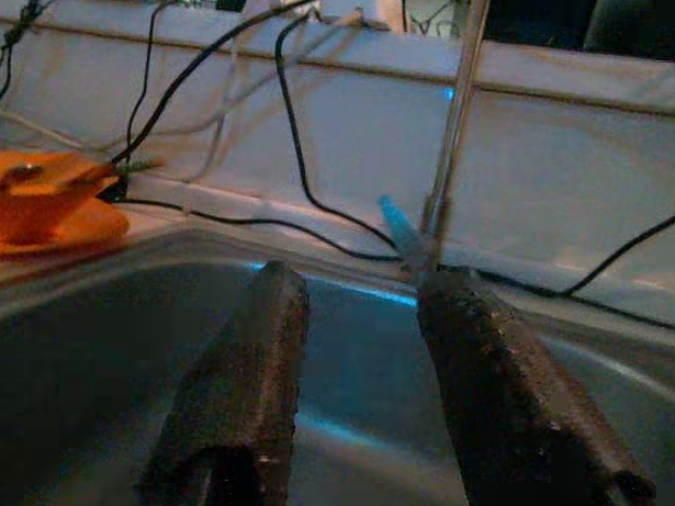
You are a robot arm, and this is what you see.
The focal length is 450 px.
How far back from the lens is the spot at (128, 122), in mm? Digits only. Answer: 519
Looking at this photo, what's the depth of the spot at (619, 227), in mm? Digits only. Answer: 409
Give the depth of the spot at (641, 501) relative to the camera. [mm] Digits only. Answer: 54
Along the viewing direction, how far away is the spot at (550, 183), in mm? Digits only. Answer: 419
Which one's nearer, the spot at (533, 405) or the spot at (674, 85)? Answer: spot at (533, 405)
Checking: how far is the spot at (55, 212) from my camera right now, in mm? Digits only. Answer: 364
